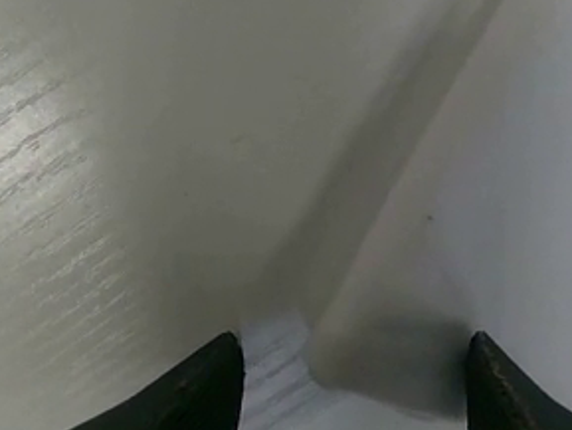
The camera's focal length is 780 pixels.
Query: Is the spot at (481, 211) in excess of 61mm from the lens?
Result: yep
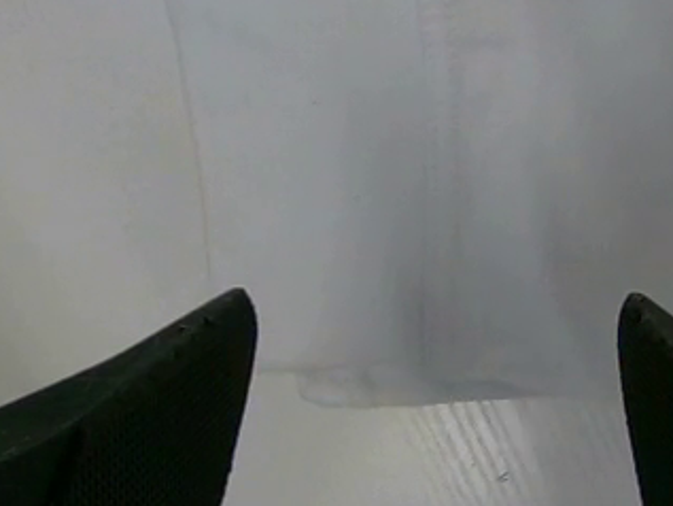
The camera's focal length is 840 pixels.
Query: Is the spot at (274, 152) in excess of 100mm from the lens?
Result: yep
